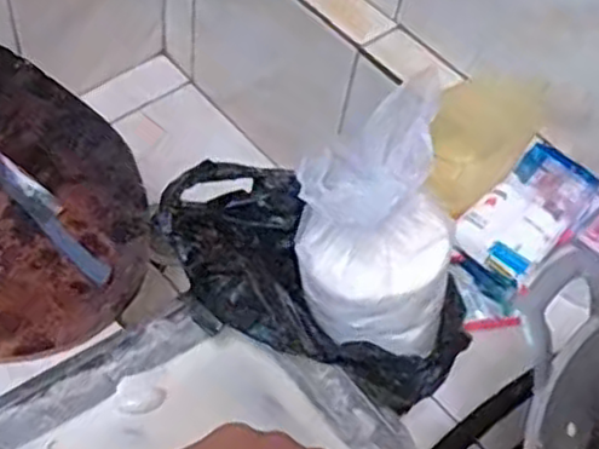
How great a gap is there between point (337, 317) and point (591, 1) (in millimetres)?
387

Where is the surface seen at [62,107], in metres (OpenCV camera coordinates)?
(-0.235, -0.116, 0.818)

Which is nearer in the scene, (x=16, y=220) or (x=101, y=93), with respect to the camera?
(x=16, y=220)

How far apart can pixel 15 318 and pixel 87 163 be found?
180 mm

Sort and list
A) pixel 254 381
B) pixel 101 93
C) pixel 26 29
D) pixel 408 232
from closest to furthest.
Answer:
pixel 408 232
pixel 254 381
pixel 26 29
pixel 101 93

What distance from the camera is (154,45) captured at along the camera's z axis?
1268 millimetres

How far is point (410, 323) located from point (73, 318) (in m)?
0.274

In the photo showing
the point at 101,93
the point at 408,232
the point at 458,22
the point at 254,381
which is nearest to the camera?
the point at 408,232

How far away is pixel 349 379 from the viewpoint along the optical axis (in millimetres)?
653

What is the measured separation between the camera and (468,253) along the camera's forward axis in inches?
29.97

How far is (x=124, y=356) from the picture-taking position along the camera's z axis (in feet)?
2.126

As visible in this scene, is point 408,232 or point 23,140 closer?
point 408,232

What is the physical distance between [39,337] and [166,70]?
27.43 inches

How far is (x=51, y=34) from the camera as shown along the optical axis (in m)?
1.139

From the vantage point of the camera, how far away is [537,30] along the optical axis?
843mm

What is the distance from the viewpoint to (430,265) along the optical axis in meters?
0.617

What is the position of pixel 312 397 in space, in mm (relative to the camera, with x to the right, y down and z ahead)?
(10, 139, 672)

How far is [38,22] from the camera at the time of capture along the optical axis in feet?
3.640

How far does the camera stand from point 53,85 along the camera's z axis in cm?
82.7

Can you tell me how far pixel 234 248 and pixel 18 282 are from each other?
190 millimetres

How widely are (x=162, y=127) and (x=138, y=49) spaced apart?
121 mm

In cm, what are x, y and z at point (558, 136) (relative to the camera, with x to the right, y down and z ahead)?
(24.8, -8.4, 85.0)

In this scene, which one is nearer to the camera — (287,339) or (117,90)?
(287,339)
